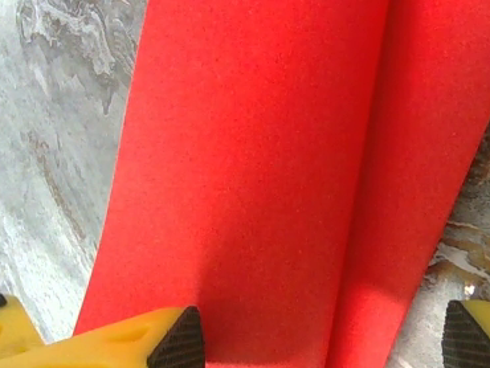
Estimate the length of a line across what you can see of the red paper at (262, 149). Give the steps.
True size ≈ 5.7 cm
Edge pixels: (126, 119), (454, 193)
Size in pixels = √((454 − 126)² + (193 − 119)²) = 336 px
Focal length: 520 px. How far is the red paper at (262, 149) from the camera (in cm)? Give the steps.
Distance from the camera = focal length × true size / size in pixels = 520 × 5.7 / 336 = 8.8 cm
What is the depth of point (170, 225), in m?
0.090
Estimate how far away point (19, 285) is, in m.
0.315
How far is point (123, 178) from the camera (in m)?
0.090
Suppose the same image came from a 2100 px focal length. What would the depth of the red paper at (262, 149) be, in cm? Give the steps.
Distance from the camera = focal length × true size / size in pixels = 2100 × 5.7 / 336 = 35.6 cm
